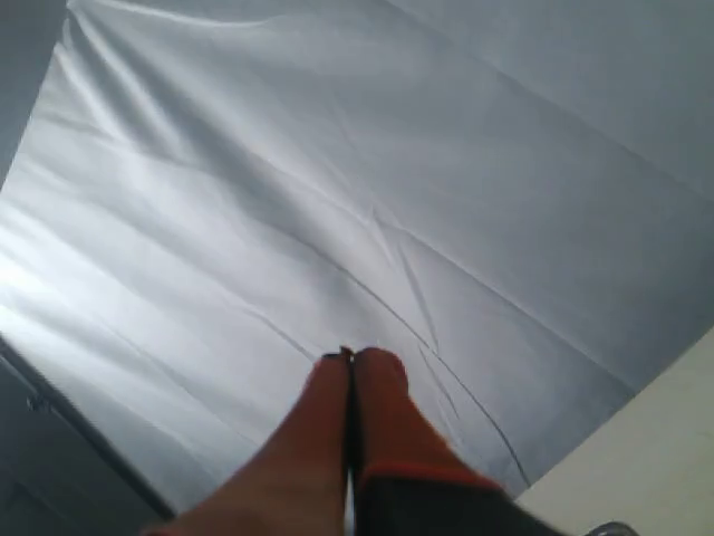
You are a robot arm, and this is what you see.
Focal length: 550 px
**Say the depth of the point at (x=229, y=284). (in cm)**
90.3

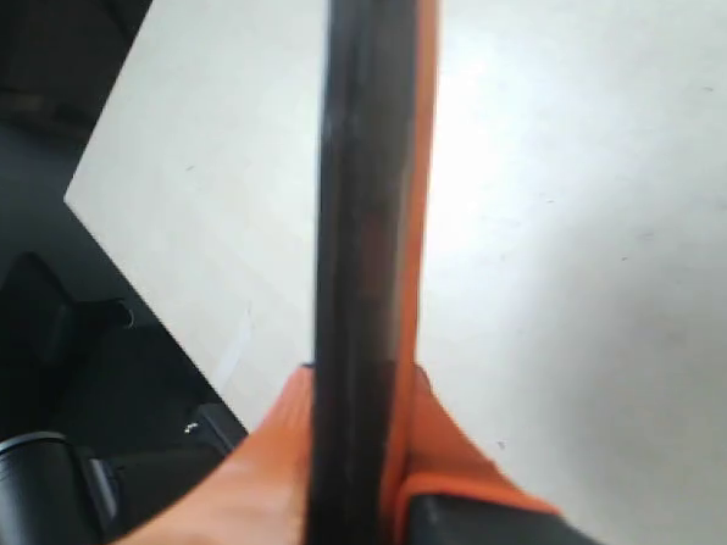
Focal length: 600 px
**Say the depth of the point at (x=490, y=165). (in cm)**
37.7

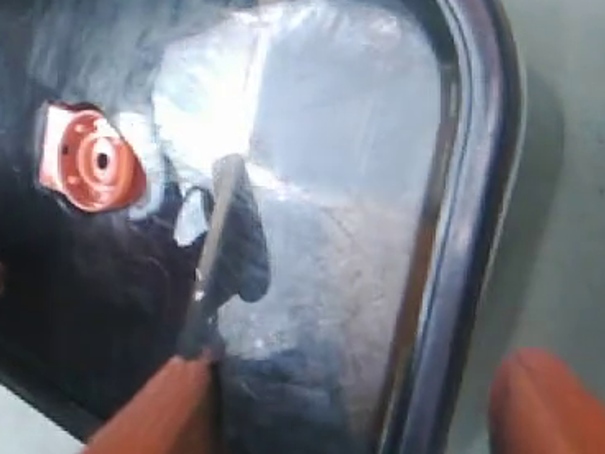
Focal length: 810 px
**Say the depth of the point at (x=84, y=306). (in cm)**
24.1

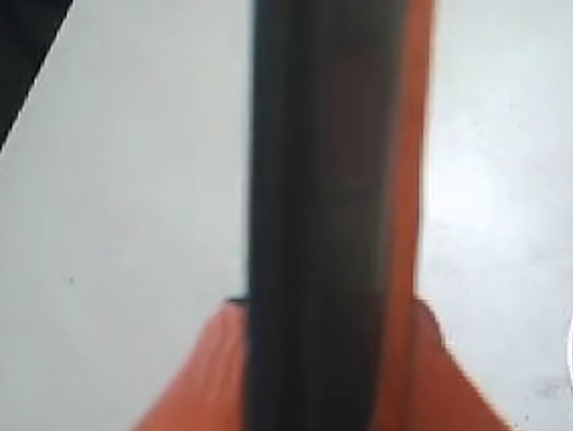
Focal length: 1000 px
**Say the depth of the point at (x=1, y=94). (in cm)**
193.0

